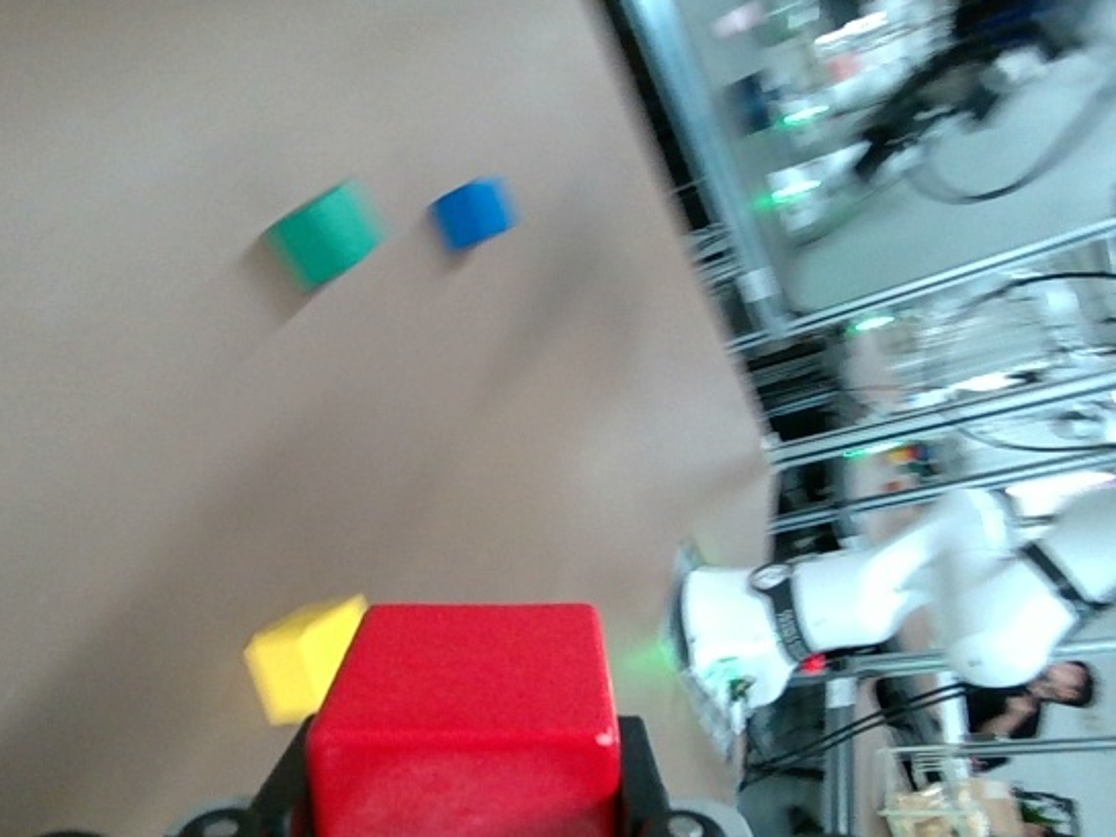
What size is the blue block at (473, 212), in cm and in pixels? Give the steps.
Actual span ≈ 6.5 cm
Opposite edges: (441, 227), (506, 198)
Apparent span = √((506 − 441)² + (227 − 198)²) = 71 px
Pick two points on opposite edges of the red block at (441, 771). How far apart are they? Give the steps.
Actual span ≈ 4.8 cm
Opposite edges: (310, 771), (619, 771)
Apparent span = 619 − 310 = 309 px
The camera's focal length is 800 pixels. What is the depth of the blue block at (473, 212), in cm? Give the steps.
Distance from the camera = focal length × actual span ÷ apparent span = 800 × 6.5 ÷ 71 = 73.2 cm
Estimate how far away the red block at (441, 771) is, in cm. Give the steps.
Distance from the camera = focal length × actual span ÷ apparent span = 800 × 4.8 ÷ 309 = 12.4 cm
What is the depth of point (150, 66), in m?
0.501
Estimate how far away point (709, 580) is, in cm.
104.1
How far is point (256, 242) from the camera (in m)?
0.545
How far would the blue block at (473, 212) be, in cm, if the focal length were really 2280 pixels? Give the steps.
Distance from the camera = focal length × actual span ÷ apparent span = 2280 × 6.5 ÷ 71 = 208.7 cm
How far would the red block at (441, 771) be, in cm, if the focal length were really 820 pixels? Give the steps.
Distance from the camera = focal length × actual span ÷ apparent span = 820 × 4.8 ÷ 309 = 12.7 cm
